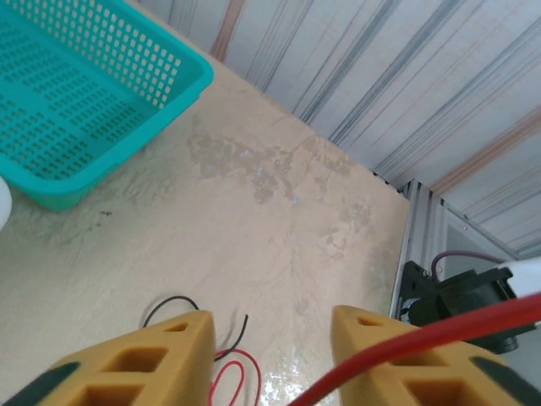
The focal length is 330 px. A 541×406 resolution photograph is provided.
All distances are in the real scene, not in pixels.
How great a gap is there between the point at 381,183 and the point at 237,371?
1.404ft

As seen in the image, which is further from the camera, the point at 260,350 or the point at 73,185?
the point at 260,350

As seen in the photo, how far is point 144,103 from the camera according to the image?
460 millimetres

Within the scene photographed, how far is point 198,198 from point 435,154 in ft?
1.512

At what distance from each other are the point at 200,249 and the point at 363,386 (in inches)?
13.57

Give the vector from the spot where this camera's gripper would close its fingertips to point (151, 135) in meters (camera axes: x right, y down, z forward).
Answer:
(-0.112, -0.097, 0.224)

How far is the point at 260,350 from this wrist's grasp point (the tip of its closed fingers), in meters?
0.295

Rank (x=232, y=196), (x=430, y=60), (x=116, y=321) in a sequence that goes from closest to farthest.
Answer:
(x=116, y=321) → (x=232, y=196) → (x=430, y=60)

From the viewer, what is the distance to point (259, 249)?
42.6 centimetres

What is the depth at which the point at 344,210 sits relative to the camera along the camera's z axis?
0.534 meters

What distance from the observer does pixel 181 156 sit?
0.451 meters

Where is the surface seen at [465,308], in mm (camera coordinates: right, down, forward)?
(220, 119, 362)

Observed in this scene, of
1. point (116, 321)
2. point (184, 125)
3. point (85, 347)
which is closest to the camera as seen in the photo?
point (85, 347)

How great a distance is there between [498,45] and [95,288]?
0.618 m

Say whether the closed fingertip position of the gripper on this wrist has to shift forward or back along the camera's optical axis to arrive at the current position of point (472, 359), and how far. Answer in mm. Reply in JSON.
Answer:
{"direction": "back", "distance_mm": 33}

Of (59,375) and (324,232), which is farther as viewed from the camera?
(324,232)

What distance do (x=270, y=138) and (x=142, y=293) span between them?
12.57 inches

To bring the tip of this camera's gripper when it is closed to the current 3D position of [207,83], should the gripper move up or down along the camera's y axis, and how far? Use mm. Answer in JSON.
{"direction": "up", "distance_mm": 175}

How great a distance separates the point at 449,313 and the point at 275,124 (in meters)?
0.382

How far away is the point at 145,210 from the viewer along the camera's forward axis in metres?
0.387

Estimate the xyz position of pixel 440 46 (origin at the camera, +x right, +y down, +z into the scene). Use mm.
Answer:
(271, -240, 509)

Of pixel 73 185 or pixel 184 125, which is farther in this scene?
pixel 184 125

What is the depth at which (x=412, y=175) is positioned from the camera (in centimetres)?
66.9

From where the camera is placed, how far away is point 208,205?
0.427 meters

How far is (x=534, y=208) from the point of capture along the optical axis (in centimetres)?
61.0

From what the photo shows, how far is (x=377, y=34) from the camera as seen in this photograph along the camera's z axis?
0.534 meters

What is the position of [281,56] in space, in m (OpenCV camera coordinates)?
(0.028, -0.273, 0.621)
